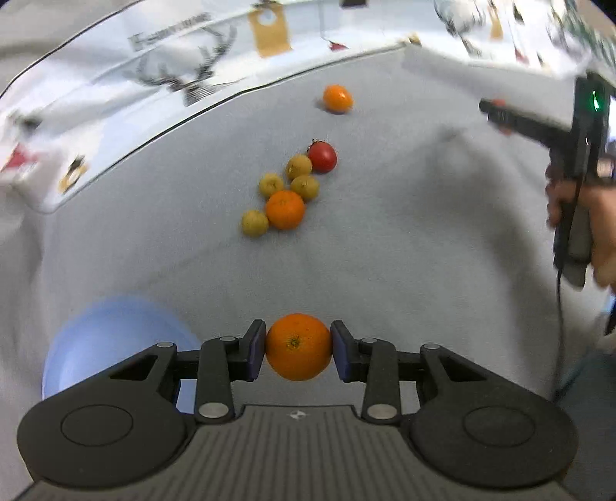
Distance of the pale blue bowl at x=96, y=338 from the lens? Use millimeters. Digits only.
210
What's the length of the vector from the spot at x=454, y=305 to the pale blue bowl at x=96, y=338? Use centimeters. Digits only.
33
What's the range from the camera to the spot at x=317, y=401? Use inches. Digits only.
8
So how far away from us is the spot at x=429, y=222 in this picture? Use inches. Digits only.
11
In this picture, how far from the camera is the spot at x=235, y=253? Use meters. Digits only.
0.26
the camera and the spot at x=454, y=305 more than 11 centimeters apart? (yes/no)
Yes.
